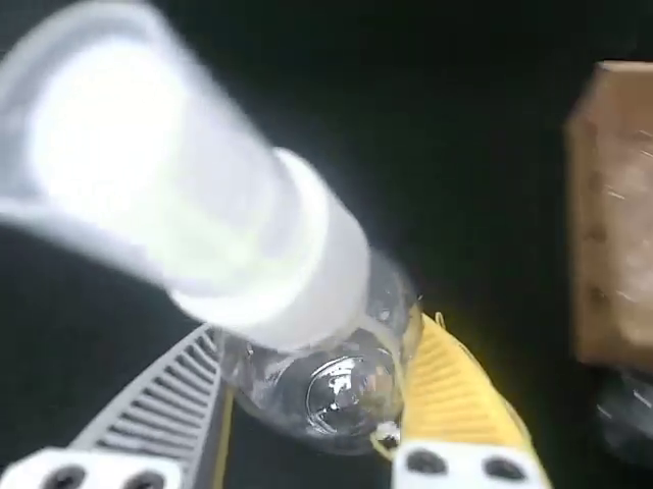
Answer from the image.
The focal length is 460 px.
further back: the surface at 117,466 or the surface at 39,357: The surface at 39,357
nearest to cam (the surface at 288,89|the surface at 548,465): The surface at 548,465
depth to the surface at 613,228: 20.8 centimetres
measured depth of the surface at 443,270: 25.4 centimetres
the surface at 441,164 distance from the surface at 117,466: 25.0 centimetres
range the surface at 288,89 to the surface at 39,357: 23.0 centimetres
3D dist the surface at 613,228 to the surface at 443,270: 8.1 centimetres
